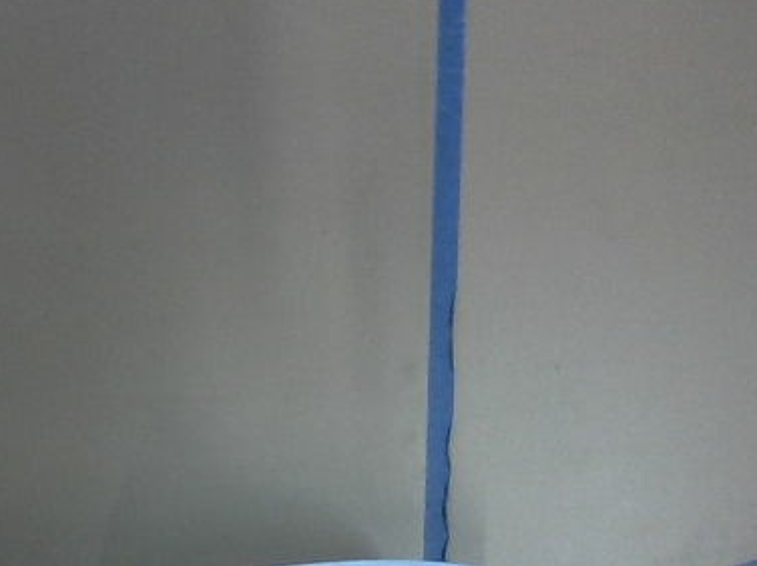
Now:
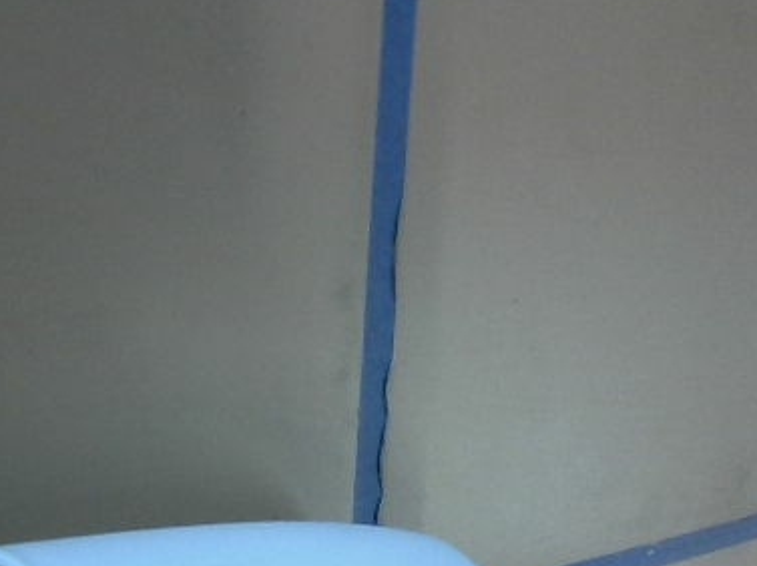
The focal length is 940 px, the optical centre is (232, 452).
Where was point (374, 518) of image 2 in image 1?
[442, 557]
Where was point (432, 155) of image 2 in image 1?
[480, 251]
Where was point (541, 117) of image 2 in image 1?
[572, 213]
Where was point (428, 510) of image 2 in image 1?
[489, 550]
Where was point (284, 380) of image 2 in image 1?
[362, 443]
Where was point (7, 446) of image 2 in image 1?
[143, 504]
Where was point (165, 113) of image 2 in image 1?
[262, 235]
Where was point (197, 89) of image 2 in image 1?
[287, 214]
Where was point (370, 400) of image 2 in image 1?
[435, 457]
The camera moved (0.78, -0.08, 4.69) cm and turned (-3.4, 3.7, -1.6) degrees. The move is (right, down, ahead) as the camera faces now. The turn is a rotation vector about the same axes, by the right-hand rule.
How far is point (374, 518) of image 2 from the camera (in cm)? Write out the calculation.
Same point in image 1: (442, 557)
Lens distortion: small
With the camera's turn undone = (442, 557) rotated by (3.4, -3.7, 1.6) degrees = (376, 505)
Parallax in y = 505 - 518 = -13 px
Pixels from centre = 505 - 452 = 53 px
Depth = (focal length × move down - pixels from centre × move ahead) / parallax = (940 × (-0.08) - 53 × 4.69) / (-13) = (-75.2 - 248.57) / (-13) = -323.77 / (-13) = 24.9 cm
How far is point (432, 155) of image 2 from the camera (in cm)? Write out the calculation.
Same point in image 1: (480, 251)
Lens distortion: small
With the camera's turn undone = (480, 251) rotated by (3.4, -3.7, 1.6) degrees = (425, 202)
Parallax in y = 202 - 155 = 47 px
Pixels from centre = 202 - 452 = -250 px
Depth = (focal length × move down - pixels from centre × move ahead) / parallax = (940 × (-0.08) - (-250) × 4.69) / 47 = (-75.2 - (-1172.5)) / 47 = 1097.3 / 47 = 23.3 cm
